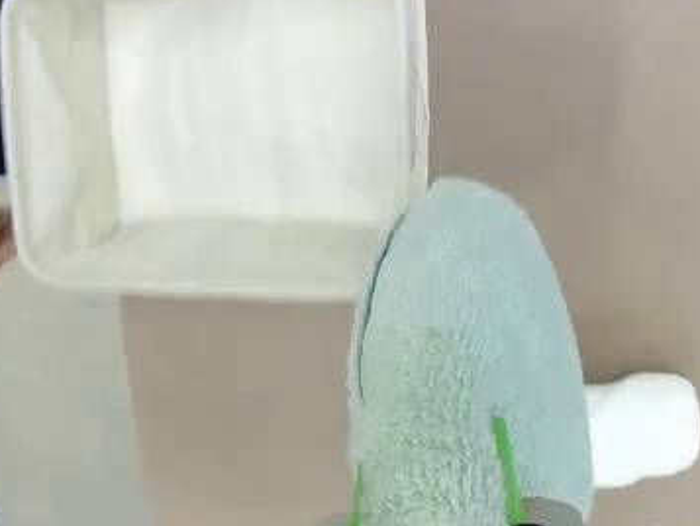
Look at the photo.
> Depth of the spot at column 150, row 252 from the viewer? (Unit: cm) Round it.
approx. 53 cm
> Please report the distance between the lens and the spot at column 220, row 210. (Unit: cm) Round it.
approx. 59 cm
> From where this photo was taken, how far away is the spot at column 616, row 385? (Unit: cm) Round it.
approx. 54 cm
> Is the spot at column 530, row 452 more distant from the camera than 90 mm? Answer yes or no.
yes
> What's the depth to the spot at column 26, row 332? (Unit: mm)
approx. 1716 mm
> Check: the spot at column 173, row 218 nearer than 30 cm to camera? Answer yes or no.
no
